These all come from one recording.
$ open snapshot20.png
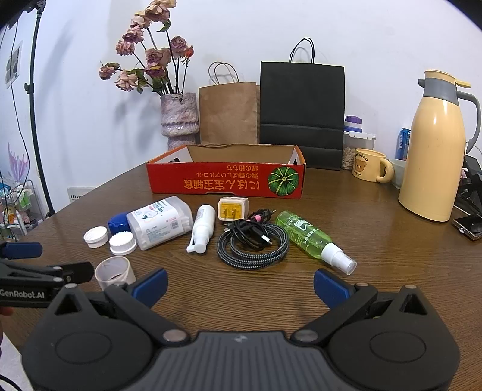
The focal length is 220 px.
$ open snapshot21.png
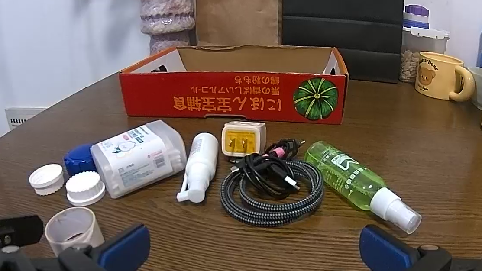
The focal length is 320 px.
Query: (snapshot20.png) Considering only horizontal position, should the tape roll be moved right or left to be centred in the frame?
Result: Right
